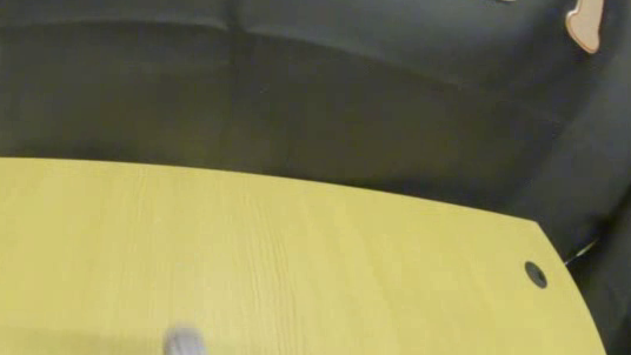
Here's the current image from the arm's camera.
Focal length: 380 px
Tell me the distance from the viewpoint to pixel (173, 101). 0.444 meters
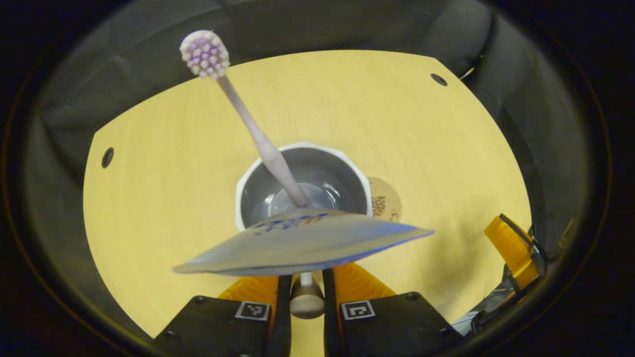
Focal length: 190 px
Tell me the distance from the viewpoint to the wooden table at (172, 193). 0.195 meters
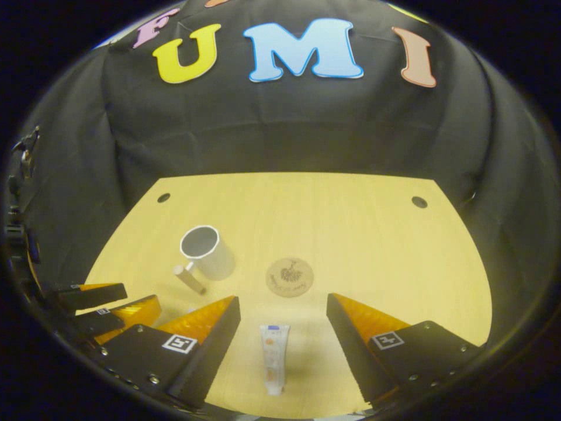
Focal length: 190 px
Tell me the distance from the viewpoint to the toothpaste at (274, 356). 0.197 meters
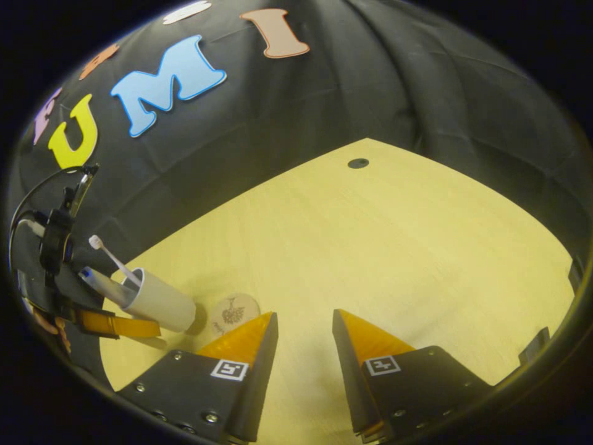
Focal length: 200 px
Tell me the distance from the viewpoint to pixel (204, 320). 0.241 meters
